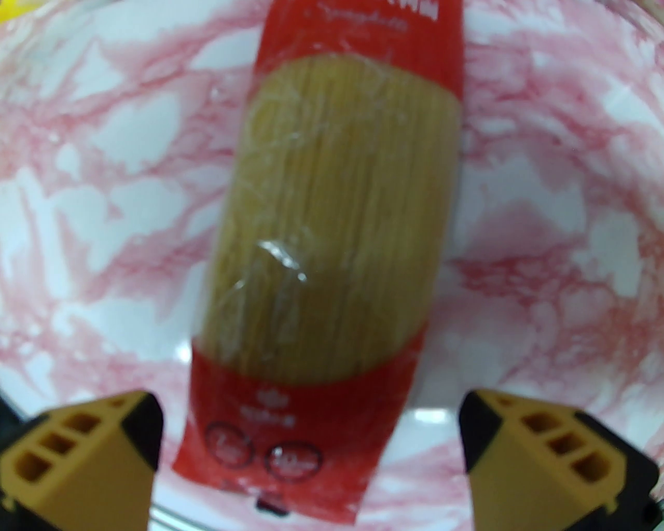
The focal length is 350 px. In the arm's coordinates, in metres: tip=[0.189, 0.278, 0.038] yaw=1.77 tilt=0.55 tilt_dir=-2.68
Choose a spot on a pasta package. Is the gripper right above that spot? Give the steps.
Pasta package: pixel (321, 277)
Where the gripper would land: (326, 403)
Error right in the image ≈ -0.001 m
Error up in the image ≈ 0.042 m
Image right, in the arm's axes = (cos(yaw), sin(yaw)) = (cos(1.77), sin(1.77)) = (-0.198, 0.980)
Image up, in the arm's axes = (-sin(yaw), cos(yaw)) = (-0.980, -0.198)
Move = error right · image right + error up · image up = -0.001 · (-0.198, 0.980) + 0.042 · (-0.980, -0.198) = (-0.041, -0.009) m
New position = tip + move = (0.189, 0.278) + (-0.041, -0.009) = (0.148, 0.269) m
Distance to move = √((-0.041)² + (-0.009)²) = 0.042 m
Lined up (within 0.02 m)? 0.042 ≥ 0.02, so no
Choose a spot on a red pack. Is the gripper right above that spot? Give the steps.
Red pack: pixel (301, 448)
Where the gripper would land: (326, 403)
Error right in the image ≈ -0.009 m
Error up in the image ≈ -0.020 m
Image right, in the arm's axes = (cos(yaw), sin(yaw)) = (cos(1.77), sin(1.77)) = (-0.198, 0.980)
Image up, in the arm's axes = (-sin(yaw), cos(yaw)) = (-0.980, -0.198)
Move = error right · image right + error up · image up = -0.009 · (-0.198, 0.980) + (-0.020) · (-0.980, -0.198) = (0.021, -0.005) m
New position = tip + move = (0.189, 0.278) + (0.021, -0.005) = (0.210, 0.273) m
Distance to move = √(0.021² + (-0.005)²) = 0.022 m
Lined up (within 0.02 m)? 0.022 ≥ 0.02, so no
